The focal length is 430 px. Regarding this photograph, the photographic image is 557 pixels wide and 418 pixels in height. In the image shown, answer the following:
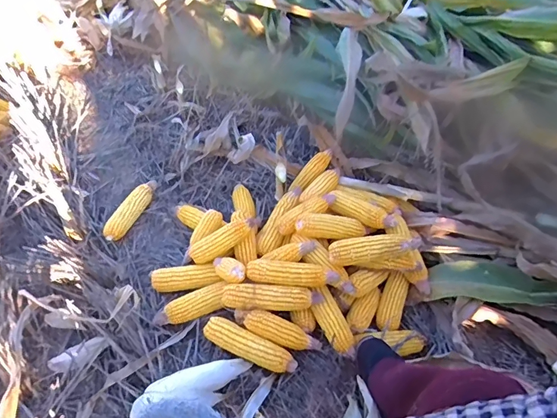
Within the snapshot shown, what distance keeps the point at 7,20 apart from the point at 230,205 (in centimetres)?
157.0

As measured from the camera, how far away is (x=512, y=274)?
39.73 inches

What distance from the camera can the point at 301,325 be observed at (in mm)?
959

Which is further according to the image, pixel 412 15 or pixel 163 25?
pixel 163 25

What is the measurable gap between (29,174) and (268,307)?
0.81 meters

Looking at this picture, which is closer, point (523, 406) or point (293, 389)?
point (523, 406)

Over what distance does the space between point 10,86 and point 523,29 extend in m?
1.75

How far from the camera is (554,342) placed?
942 mm

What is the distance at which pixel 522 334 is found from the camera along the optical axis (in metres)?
0.95

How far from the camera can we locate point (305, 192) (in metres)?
1.16

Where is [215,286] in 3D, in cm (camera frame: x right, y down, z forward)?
(-14.5, 18.1, 99.3)

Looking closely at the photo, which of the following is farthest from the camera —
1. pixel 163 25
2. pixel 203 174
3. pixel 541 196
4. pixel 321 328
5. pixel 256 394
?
pixel 163 25

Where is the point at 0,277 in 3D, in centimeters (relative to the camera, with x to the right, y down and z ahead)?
(-55.8, 13.8, 87.1)

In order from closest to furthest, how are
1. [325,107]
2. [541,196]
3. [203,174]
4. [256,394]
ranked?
[256,394] < [541,196] < [203,174] < [325,107]

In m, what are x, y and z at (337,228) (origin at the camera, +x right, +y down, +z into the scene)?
(0.147, 0.049, 1.049)

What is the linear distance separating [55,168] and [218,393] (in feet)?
2.92

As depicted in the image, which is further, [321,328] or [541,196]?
[541,196]

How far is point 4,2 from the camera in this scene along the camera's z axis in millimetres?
2036

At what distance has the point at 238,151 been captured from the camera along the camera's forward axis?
1.06 meters

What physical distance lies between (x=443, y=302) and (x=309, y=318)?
32.4cm

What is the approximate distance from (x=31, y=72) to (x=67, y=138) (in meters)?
0.68

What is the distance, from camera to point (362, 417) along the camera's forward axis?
0.81 m

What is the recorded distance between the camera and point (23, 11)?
2043mm
